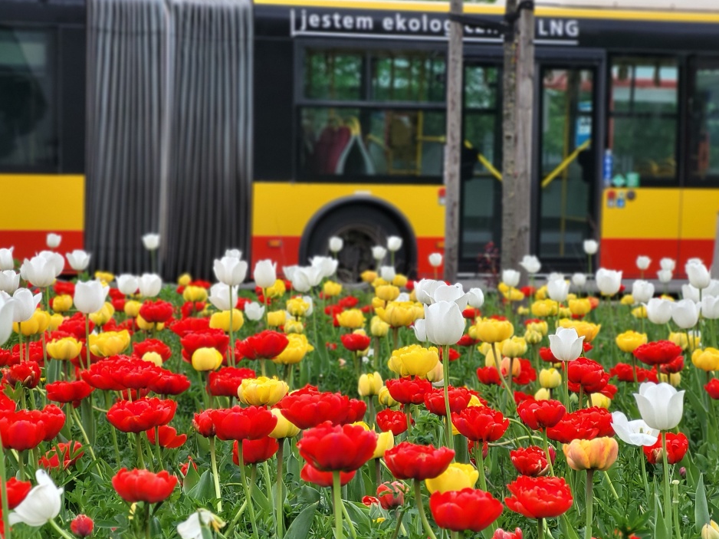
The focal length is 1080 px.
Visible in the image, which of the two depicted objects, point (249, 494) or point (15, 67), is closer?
point (249, 494)

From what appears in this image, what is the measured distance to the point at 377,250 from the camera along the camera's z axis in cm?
620

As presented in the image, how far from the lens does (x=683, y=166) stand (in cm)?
1191

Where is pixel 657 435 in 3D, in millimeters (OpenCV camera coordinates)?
(572, 320, 2085)

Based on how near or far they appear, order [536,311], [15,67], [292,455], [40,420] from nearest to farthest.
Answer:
[40,420] < [292,455] < [536,311] < [15,67]

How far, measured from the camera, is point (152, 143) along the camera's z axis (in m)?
10.9

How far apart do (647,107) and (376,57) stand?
3.09 metres

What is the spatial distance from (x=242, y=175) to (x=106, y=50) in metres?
1.85

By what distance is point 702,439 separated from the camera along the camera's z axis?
12.1 ft

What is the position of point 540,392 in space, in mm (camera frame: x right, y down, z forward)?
(509, 348, 3050)

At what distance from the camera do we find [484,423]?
213 cm

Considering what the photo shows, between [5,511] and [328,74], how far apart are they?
9.75 m

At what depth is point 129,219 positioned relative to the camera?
10757 mm

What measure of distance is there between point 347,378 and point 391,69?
744 centimetres

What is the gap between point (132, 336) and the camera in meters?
4.40

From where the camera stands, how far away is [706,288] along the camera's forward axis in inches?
166

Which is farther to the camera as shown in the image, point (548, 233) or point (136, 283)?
point (548, 233)

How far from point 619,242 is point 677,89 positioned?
5.98ft

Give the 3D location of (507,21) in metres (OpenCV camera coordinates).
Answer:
(0.98, -1.65, 7.24)

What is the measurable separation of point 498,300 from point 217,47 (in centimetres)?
560

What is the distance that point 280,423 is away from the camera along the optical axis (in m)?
2.18

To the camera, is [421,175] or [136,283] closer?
[136,283]

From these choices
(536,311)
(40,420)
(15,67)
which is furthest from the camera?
(15,67)
